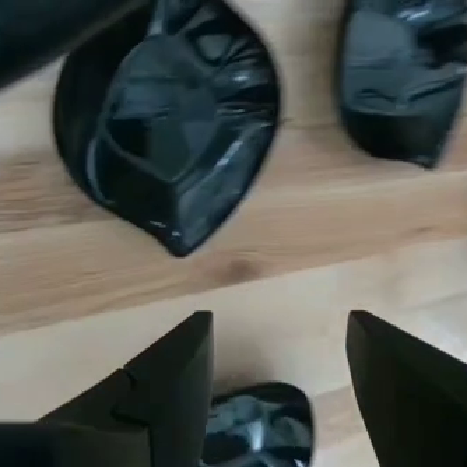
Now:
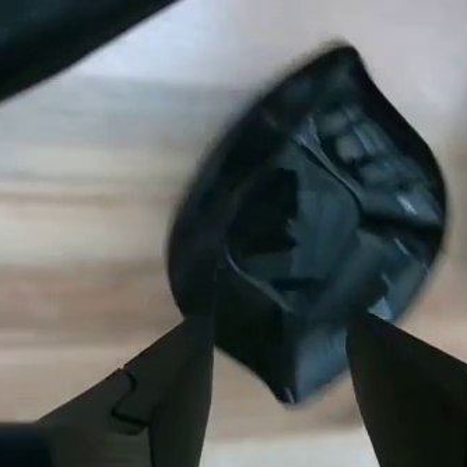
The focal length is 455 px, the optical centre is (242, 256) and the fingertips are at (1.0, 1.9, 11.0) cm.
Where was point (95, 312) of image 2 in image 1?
[2, 201]
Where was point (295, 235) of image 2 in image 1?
[162, 118]
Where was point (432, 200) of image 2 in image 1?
[265, 74]
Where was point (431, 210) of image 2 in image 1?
[261, 84]
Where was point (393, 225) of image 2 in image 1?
[237, 99]
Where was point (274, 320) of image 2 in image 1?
[159, 191]
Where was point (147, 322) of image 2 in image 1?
[54, 204]
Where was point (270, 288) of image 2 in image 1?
[150, 164]
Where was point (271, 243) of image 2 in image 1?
[143, 125]
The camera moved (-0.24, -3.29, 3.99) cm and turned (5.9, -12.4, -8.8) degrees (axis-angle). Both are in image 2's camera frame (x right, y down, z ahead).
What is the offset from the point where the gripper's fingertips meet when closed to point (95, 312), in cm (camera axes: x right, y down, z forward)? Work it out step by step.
In image 1: (2, 201)
Lens distortion: small
Corrected for the turn = (2, 201) rotated by (-5.9, 12.4, 8.8) degrees = (124, 225)
Disparity in y = 225 − 312 = -87 px
Pixels from centre = 225 − 256 = -31 px
Depth = (focal length × move down − pixels from centre × move ahead) / disparity = (455 × (-3.29) − (-31) × 3.99) / (-87) = (-1496.95 − (-123.69)) / (-87) = -1373.26 / (-87) = 15.8 cm
Right of the camera = (x − centre x) × depth / focal length = (95 − 242) × 15.8 / 455 = -5.1 cm
Down from the camera = (y − centre y) × depth / focal length = (312 − 256) × 15.8 / 455 = 1.9 cm
From the fingertips = (right, down, depth) − fingertips = (-5.1, 1.9, 15.8) − (1.0, 1.9, 11.0) = (-6.1, 0.0, 4.8) cm
Is that point where the fingertips would close? no
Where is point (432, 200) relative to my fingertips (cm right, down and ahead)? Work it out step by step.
In image 1: (265, 74)
Lens distortion: small
Corrected for the turn = (265, 74) rotated by (-5.9, 12.4, 8.8) degrees = (388, 133)
Disparity in y = 133 − 200 = -67 px
Pixels from centre = 133 − 256 = -123 px
Depth = (focal length × move down − pixels from centre × move ahead) / disparity = (455 × (-3.29) − (-123) × 3.99) / (-67) = (-1496.95 − (-490.77)) / (-67) = -1006.18 / (-67) = 15.0 cm
Right of the camera = (x − centre x) × depth / focal length = (432 − 242) × 15.0 / 455 = 6.3 cm
Down from the camera = (y − centre y) × depth / focal length = (200 − 256) × 15.0 / 455 = -1.8 cm
From the fingertips = (right, down, depth) − fingertips = (6.3, -1.8, 15.0) − (1.0, 1.9, 11.0) = (5.3, -3.7, 4.0) cm
Is that point where the fingertips would close? no
